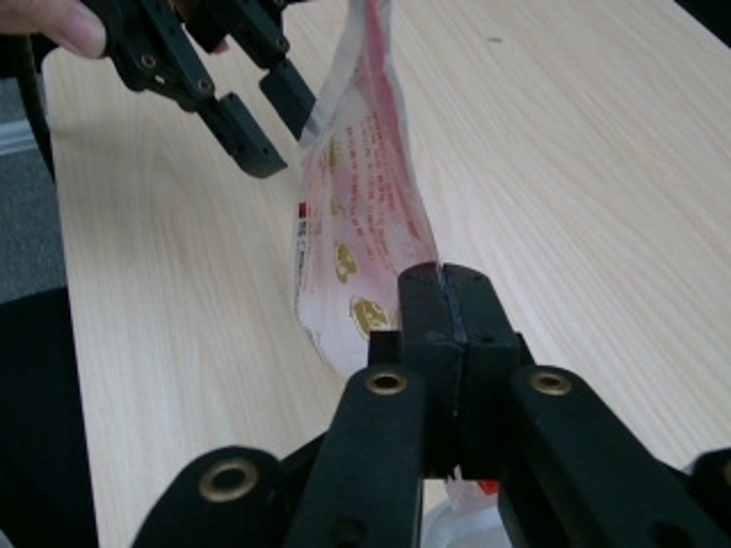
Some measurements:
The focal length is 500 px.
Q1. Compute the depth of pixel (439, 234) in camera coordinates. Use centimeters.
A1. 33.9 cm

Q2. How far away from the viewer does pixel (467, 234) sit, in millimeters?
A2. 339 mm

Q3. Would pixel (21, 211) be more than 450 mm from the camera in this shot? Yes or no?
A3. Yes

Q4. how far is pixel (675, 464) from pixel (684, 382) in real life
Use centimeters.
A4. 5.1 cm

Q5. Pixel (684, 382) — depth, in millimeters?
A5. 285 mm

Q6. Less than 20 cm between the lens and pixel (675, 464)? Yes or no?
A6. No

